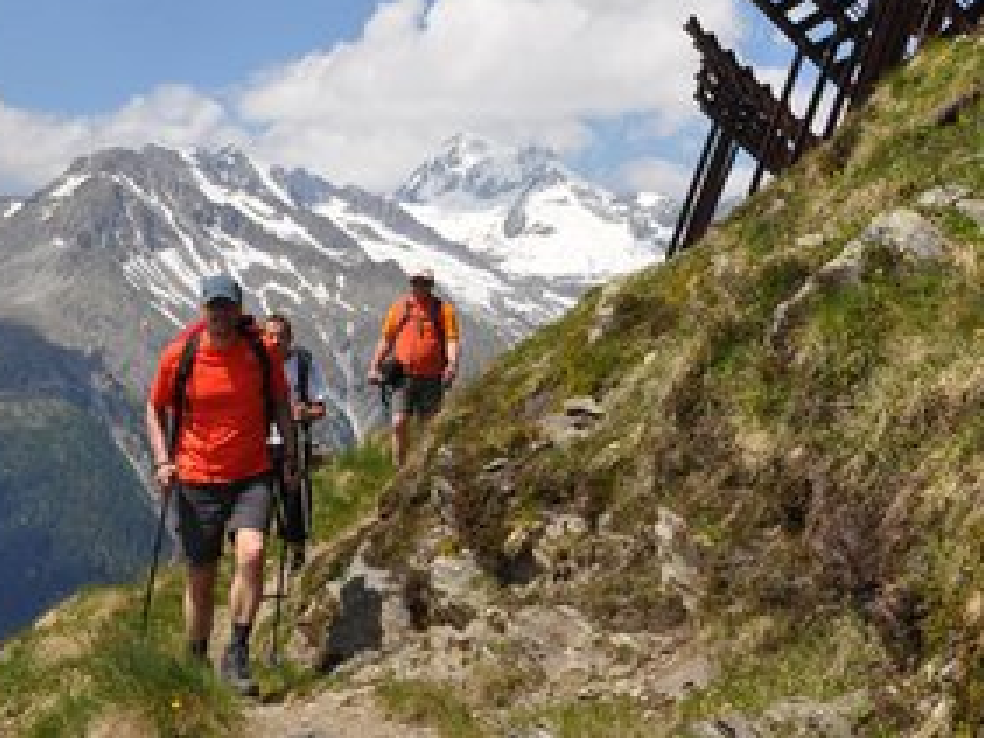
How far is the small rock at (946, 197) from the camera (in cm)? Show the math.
Endpoints: (916, 201), (971, 192)
Actual size ≈ 38.4 cm
Apparent size = √((971 − 916)² + (201 − 192)²) = 56 px
Focal length ≈ 1420 px
Depth = focal length × actual size ÷ apparent size = 1420 × 38.4 ÷ 56 = 973.7 cm
